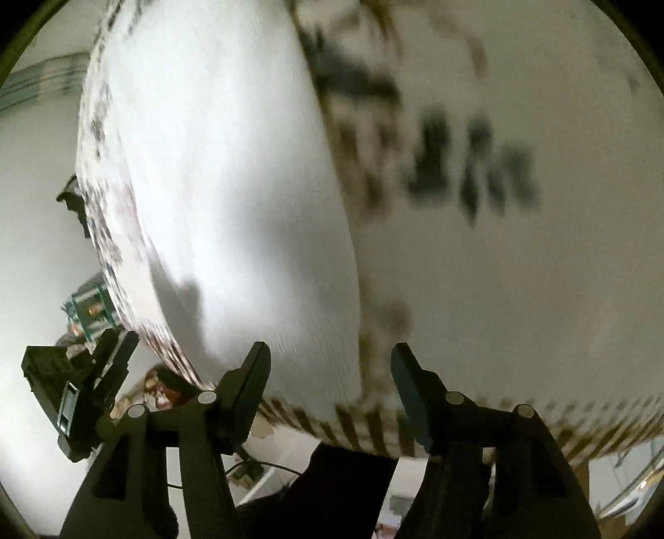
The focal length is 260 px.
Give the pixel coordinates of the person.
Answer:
(332, 489)

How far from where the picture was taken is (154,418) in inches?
2.38

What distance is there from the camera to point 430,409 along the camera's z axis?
69mm

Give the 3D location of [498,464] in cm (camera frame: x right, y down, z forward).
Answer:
(4.9, 5.3, 4.7)

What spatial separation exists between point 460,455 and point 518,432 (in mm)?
23

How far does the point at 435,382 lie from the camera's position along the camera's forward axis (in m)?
0.08

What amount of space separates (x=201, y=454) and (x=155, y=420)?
0.03 metres

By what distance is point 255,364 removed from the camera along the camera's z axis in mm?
94

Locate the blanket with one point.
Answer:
(498, 270)

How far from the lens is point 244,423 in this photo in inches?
2.99

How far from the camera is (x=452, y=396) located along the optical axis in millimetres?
72

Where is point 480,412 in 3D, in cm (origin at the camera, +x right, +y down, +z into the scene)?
(4.9, 4.2, 6.4)

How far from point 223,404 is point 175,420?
0.059 ft

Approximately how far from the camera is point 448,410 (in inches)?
2.64

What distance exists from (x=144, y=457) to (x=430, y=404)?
0.09 meters

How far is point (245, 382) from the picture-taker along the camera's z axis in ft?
0.28
